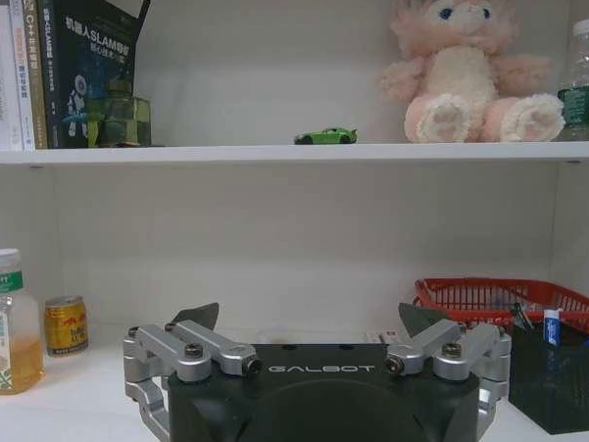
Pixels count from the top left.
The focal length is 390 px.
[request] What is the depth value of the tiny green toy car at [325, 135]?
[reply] 49.8 cm
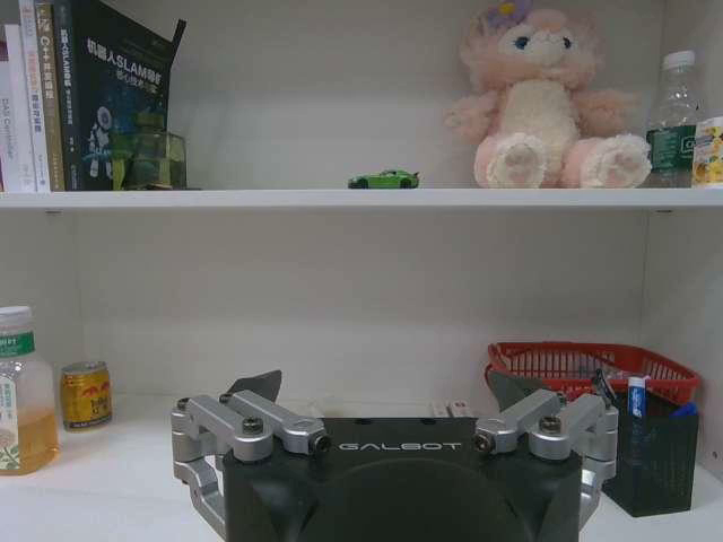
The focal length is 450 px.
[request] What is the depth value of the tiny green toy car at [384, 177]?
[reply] 50.5 cm
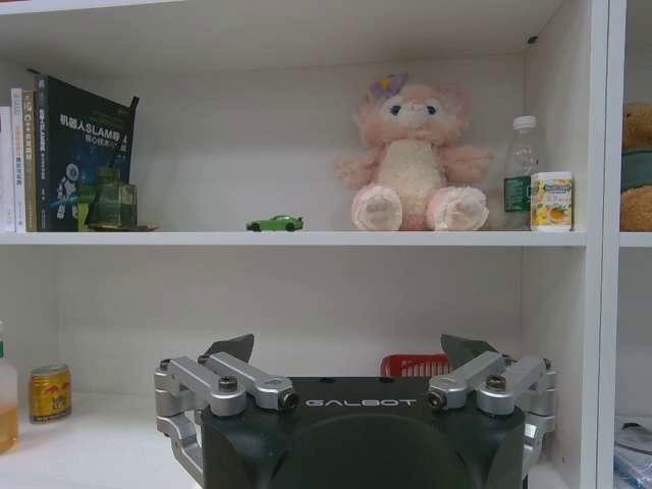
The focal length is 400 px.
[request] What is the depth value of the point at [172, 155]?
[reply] 81.9 cm
